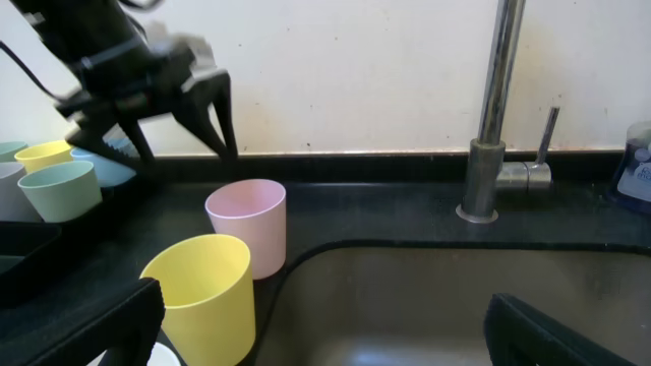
If the faucet and the pink cup were accidentally swapped, on which side of the pink cup would the faucet then be, left or right? Return JSON.
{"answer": "left"}

If this photo were rotated a quarter turn anticlockwise, which part would the faucet end up in, bottom or top? Return JSON.
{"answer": "top"}

Swiping the pink cup toward the gripper: right or left, from the camera's view? Return JSON.
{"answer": "right"}

